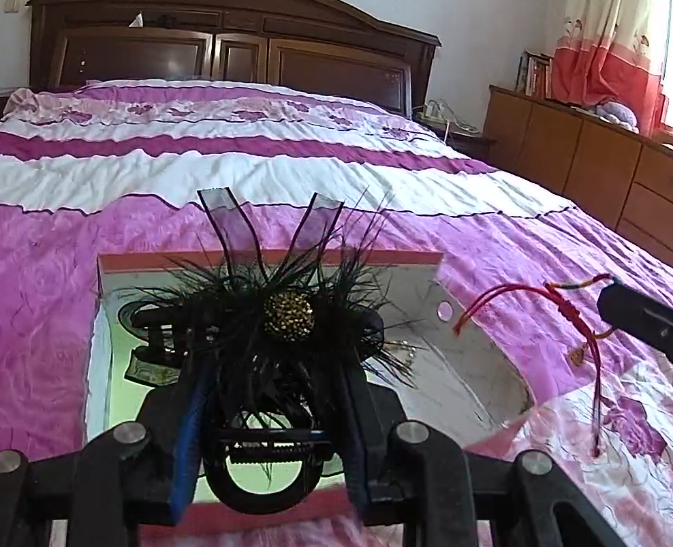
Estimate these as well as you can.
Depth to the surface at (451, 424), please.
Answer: 29.1 centimetres
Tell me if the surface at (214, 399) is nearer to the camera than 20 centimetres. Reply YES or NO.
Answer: YES
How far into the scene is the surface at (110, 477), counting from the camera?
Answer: 5.9 centimetres
